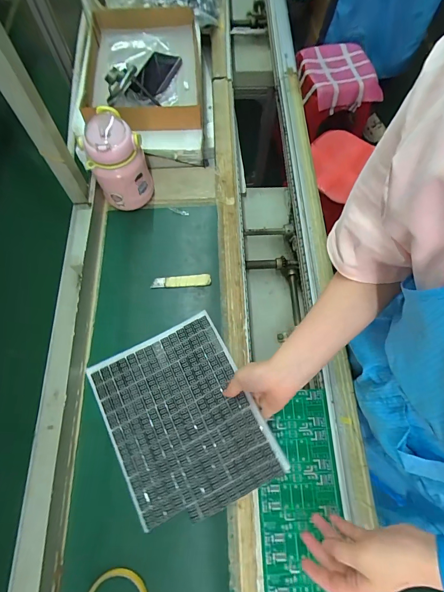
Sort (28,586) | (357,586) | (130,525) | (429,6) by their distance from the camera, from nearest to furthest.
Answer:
(357,586) < (130,525) < (28,586) < (429,6)

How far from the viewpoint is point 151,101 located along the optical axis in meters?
0.68

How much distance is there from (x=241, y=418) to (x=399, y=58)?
4.668 feet

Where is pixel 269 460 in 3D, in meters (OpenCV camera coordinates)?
(0.067, 0.233, 0.445)

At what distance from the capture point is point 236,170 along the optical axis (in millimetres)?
690

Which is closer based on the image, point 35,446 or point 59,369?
point 35,446

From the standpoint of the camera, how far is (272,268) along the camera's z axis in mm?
703

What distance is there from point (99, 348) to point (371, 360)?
43.8cm

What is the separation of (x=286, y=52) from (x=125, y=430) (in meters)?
0.91

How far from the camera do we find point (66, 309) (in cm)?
67.6

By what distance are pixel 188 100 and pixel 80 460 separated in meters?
0.76

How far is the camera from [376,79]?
3.673ft

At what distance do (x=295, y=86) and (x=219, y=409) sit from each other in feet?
2.49

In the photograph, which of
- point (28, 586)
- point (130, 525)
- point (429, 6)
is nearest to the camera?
point (130, 525)

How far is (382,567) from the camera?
324 mm

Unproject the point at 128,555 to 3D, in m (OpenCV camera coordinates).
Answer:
(-0.132, 0.368, 0.446)

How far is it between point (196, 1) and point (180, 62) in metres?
0.20

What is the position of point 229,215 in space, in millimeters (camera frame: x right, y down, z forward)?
(15, -165, 647)

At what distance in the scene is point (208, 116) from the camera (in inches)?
32.30

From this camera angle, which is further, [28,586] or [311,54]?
[311,54]

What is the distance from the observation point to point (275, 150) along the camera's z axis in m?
1.21

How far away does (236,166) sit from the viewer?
2.273ft
